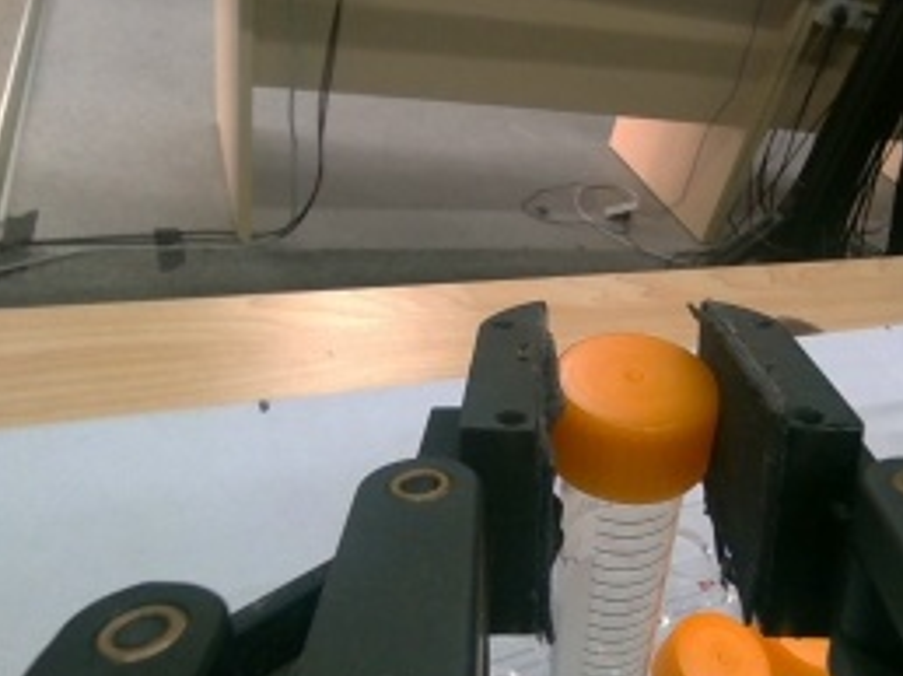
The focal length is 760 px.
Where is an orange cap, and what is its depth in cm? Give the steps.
Location: (635, 429)
Edges: (566, 412), (713, 427)
Size in pixels = √((713 − 566)² + (427 − 412)²) = 148 px
Real size ≈ 1.8 cm
Depth = focal length × real size / size in pixels = 760 × 1.8 / 148 = 9.2 cm
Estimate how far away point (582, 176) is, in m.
2.173
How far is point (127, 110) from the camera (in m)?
1.871
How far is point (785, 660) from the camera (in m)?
0.149
